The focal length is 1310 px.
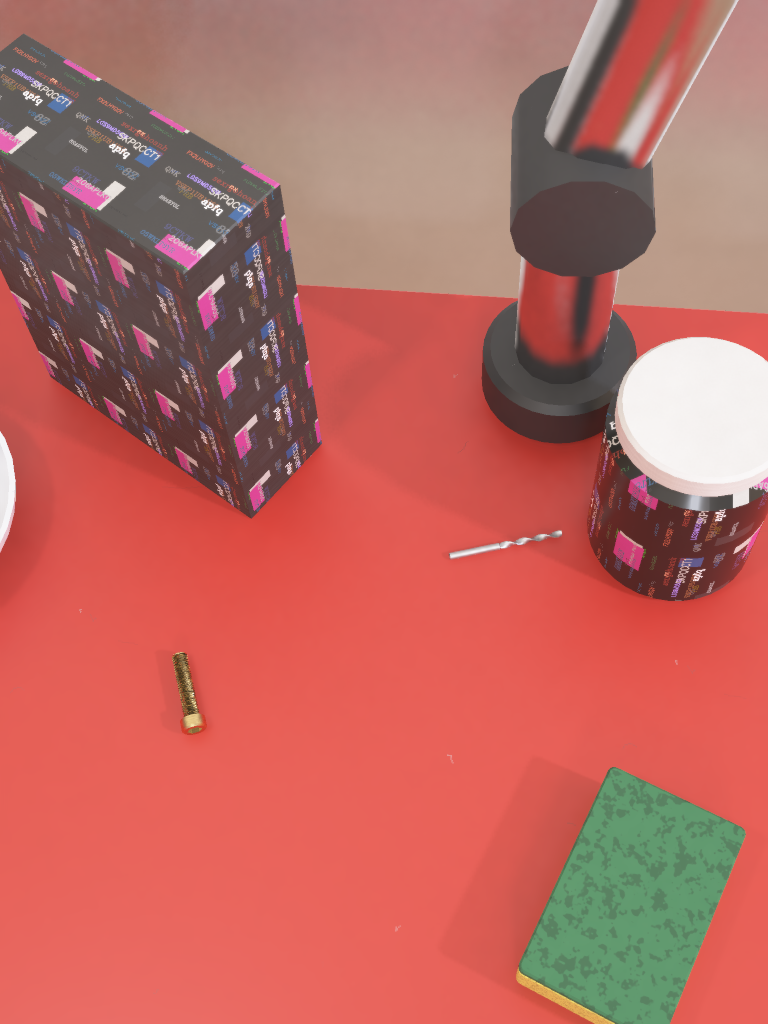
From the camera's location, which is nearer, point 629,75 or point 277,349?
point 629,75

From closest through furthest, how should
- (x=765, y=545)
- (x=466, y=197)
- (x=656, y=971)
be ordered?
(x=656, y=971) → (x=765, y=545) → (x=466, y=197)

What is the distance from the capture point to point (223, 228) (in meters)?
0.53

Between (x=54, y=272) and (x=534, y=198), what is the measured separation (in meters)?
0.23

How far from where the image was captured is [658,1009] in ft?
1.78

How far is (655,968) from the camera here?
21.62 inches

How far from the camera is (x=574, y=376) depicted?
0.68 meters

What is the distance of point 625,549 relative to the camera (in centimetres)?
63.3

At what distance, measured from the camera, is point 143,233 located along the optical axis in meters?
0.53

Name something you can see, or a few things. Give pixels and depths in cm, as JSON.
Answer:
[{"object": "sponge", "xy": [631, 905], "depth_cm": 56.2}, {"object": "bolt", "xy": [187, 696], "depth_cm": 64.0}]

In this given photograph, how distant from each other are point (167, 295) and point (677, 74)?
8.73 inches

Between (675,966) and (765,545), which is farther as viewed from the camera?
(765,545)

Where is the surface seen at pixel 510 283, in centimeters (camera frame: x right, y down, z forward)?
(8.9, -16.1, 92.1)

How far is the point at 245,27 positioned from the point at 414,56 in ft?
0.32

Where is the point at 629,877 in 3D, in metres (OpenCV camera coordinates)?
(0.106, 0.159, 0.568)

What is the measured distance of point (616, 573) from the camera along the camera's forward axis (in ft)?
2.16

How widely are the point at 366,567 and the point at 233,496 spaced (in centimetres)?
8.0

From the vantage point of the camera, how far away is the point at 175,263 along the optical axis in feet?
1.71
